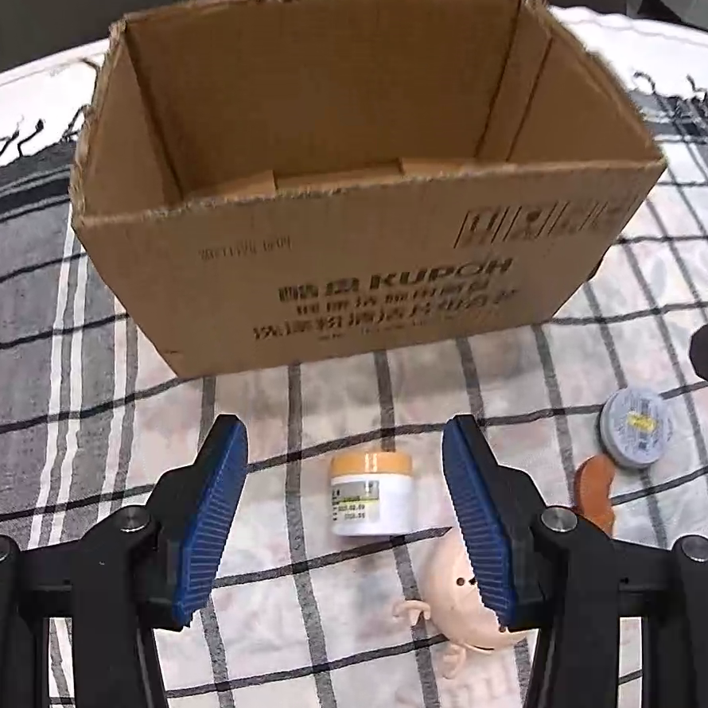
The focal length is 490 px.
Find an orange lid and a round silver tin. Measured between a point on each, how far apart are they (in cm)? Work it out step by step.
Orange lid: at (371, 463), depth ≈ 21.7 cm
Round silver tin: at (636, 426), depth ≈ 24.4 cm
Offset across the image ≈ 15.8 cm
Depth offset = 24.4 − 21.7 = 2.7 cm
Straight-line distance = √(offset across the image² + depth offset²) = √(15.8² + 2.7²) = 16.0 cm
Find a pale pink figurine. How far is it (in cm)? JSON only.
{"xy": [465, 598], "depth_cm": 18.8}
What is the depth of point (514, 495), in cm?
8.7
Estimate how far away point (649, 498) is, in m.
0.239
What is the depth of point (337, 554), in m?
0.230
